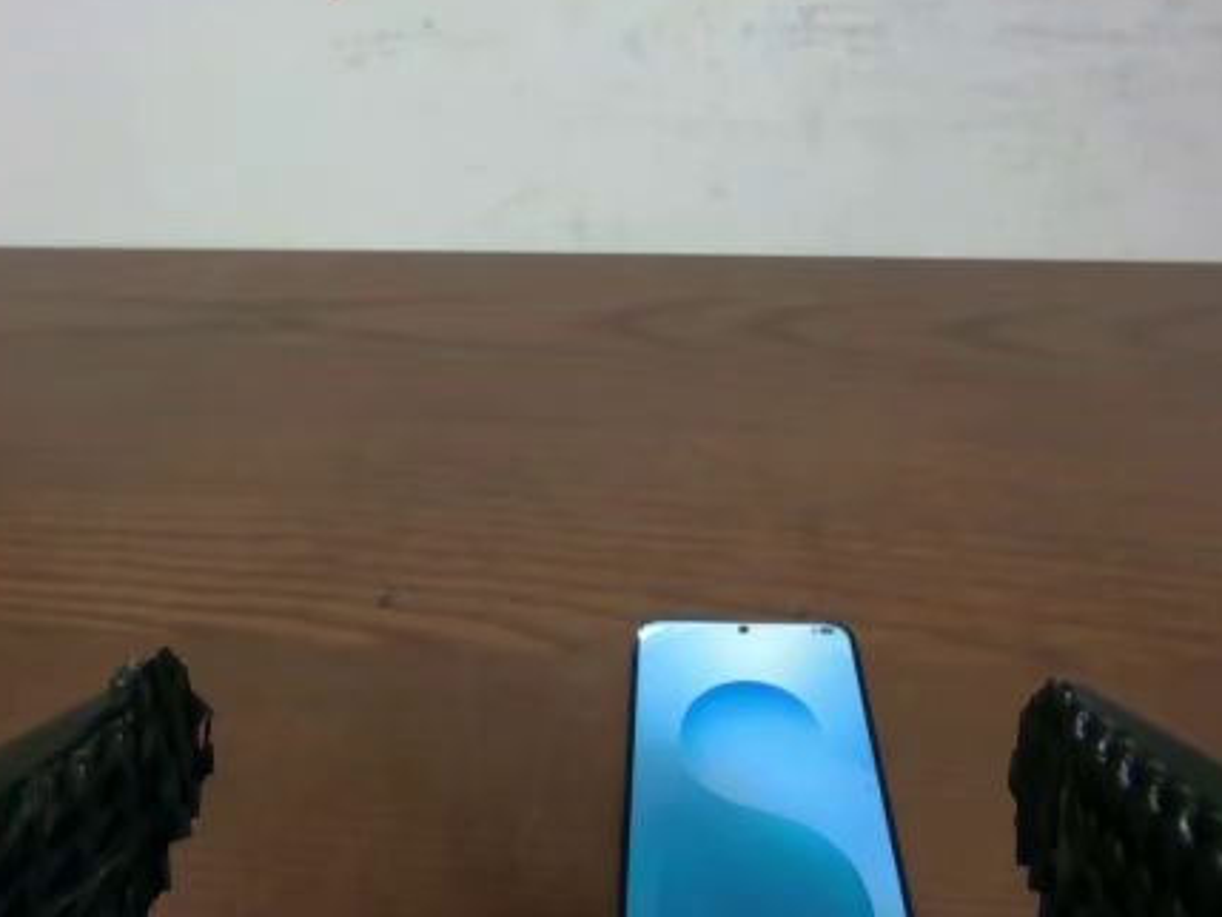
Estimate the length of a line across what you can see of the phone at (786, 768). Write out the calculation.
Physical size ≈ 7.4 cm
Edge pixels: (630, 768), (881, 768)
Apparent size = 881 − 630 = 251 px
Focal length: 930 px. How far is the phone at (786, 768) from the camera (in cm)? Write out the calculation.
Depth = focal length × physical size / apparent size = 930 × 7.4 / 251 = 27.4 cm
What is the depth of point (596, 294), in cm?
56.3
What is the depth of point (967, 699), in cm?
30.0
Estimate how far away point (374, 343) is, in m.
0.515
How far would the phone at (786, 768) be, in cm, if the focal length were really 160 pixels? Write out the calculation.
Depth = focal length × physical size / apparent size = 160 × 7.4 / 251 = 4.7 cm
